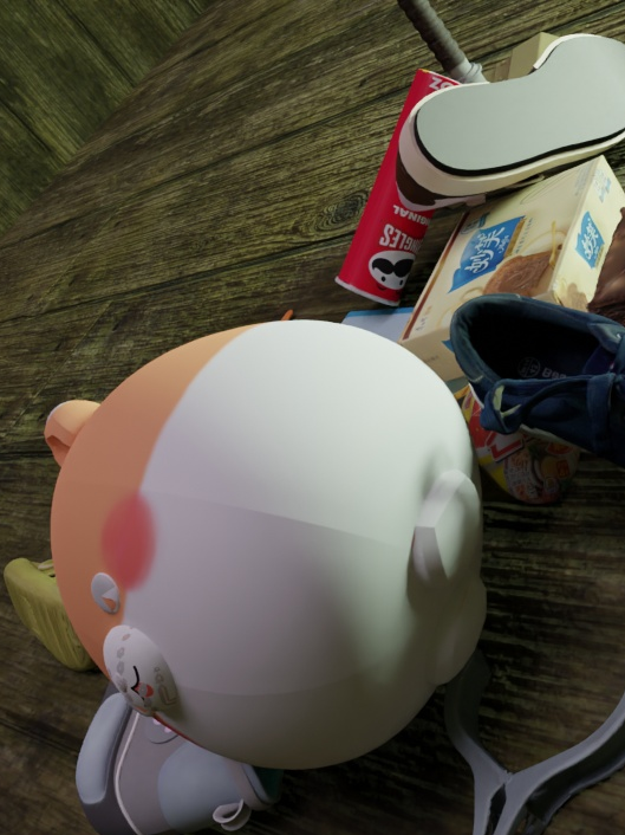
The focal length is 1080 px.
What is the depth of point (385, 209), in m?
1.040
